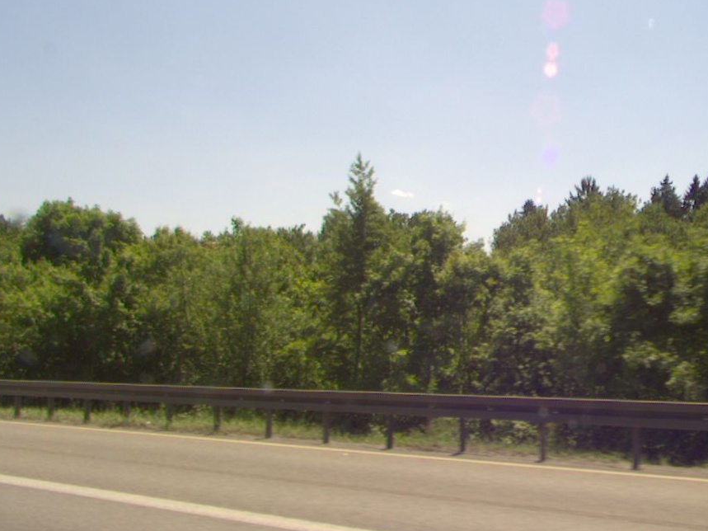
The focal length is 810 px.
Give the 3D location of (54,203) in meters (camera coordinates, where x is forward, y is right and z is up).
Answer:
(46.48, -15.10, 2.94)

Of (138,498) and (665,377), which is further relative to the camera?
(665,377)

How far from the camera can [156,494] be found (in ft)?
27.6

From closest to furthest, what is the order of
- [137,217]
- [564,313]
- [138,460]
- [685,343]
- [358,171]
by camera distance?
[138,460]
[685,343]
[564,313]
[358,171]
[137,217]

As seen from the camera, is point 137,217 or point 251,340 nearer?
point 251,340

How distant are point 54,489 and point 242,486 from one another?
1876mm

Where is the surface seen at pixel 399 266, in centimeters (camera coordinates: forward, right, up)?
(2330, 133, -4)

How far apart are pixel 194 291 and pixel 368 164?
21.1 ft

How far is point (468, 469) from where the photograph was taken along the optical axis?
9389mm

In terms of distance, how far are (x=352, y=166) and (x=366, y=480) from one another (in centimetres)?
1819

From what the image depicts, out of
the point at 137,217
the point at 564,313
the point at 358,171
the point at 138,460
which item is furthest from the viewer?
the point at 137,217

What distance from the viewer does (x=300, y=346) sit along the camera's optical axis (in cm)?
2604

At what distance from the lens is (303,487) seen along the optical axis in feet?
27.8

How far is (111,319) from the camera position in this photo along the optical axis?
30153 millimetres

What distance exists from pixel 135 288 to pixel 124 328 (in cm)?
145

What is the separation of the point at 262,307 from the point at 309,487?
53.4 feet

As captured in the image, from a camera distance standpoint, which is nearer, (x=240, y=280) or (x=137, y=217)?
(x=240, y=280)

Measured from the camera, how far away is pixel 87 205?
48532mm

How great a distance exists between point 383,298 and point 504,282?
3463 millimetres

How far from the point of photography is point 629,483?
8021 mm

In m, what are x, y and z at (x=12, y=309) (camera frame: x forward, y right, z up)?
(29.86, -11.11, -1.53)

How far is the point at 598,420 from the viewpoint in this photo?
9455 millimetres

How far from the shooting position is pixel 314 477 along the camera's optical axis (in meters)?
9.10
